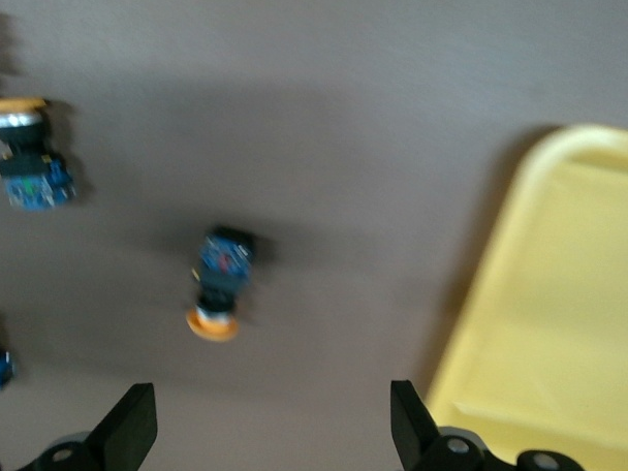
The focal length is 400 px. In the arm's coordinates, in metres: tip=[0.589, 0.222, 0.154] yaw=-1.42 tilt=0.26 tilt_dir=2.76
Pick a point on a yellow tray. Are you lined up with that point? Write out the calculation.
Yellow tray: pixel (532, 375)
Going straight down, the gripper lands at: (309, 256)
Error right in the image ~ 0.181 m
Error up in the image ~ -0.097 m
Image right, in the arm's axes = (cos(yaw), sin(yaw)) = (cos(-1.42), sin(-1.42)) = (0.150, -0.989)
Image up, in the arm's axes = (-sin(yaw), cos(yaw)) = (0.989, 0.150)
Move = error right * image right + error up * image up = 0.181 * (0.150, -0.989) + (-0.097) * (0.989, 0.150) = (-0.069, -0.194) m
Target = tip + move = (0.589, 0.222) + (-0.069, -0.194) = (0.520, 0.028) m
Distance to move = sqrt((-0.069)**2 + (-0.194)**2) = 0.206 m
Lined up (within 0.02 m)? 0.206 >= 0.02, so no
